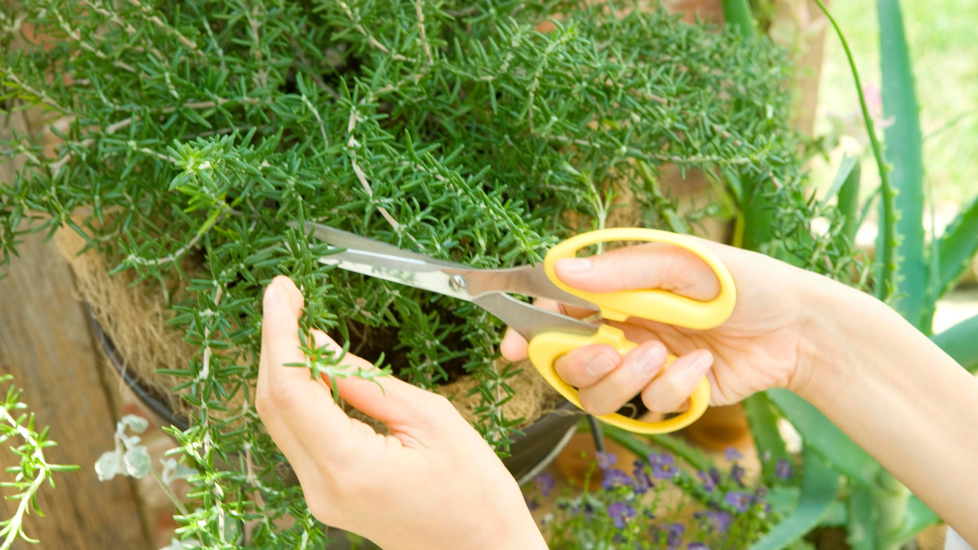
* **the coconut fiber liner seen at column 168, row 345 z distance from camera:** 0.442 m
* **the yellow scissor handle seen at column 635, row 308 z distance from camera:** 0.396 m
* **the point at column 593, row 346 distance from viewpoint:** 0.403 m
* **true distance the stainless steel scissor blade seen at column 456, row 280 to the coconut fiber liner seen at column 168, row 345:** 0.143 m
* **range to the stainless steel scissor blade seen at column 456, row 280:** 0.381 m
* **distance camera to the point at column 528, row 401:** 0.458 m
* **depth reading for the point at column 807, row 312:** 0.430 m
